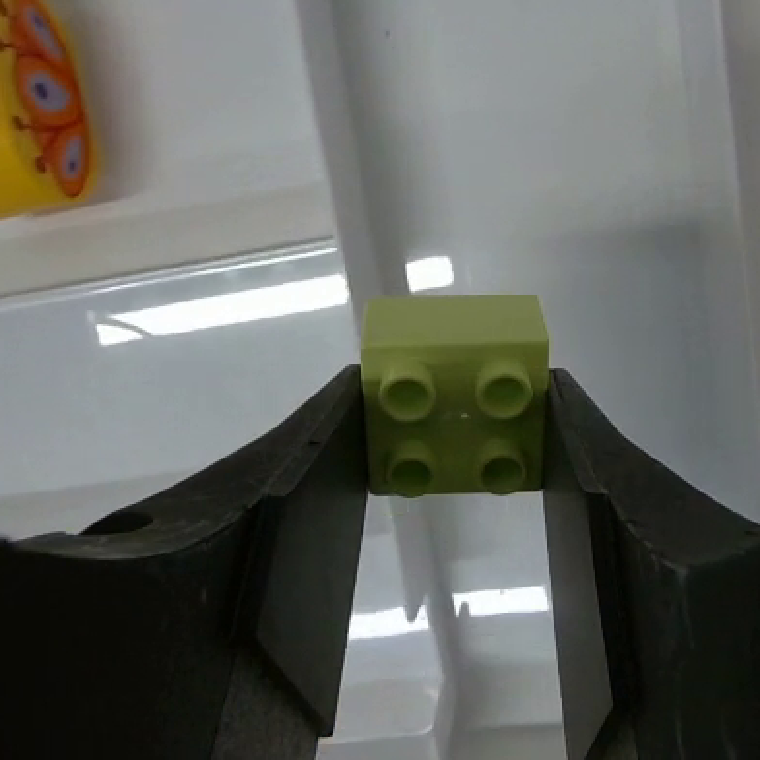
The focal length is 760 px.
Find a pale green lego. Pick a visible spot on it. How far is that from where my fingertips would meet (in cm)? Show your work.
Where the fingertips would meet: at (456, 387), depth ≈ 14.9 cm
Pale green lego: at (454, 363), depth ≈ 12.6 cm
Forward = object depth - fingertip depth = 12.6 - 14.9 = -2.3 cm
Right of the fingertips ≈ 0.1 cm
Down from the fingertips ≈ -0.7 cm
Straight-line distance = sqrt(forward^2 + right^2 + down^2) = sqrt((-2.3)^2 + 0.1^2 + (-0.7)^2) = 2.4 cm
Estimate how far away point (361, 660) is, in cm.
24.1
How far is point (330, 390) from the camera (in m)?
0.127
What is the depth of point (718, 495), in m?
0.226
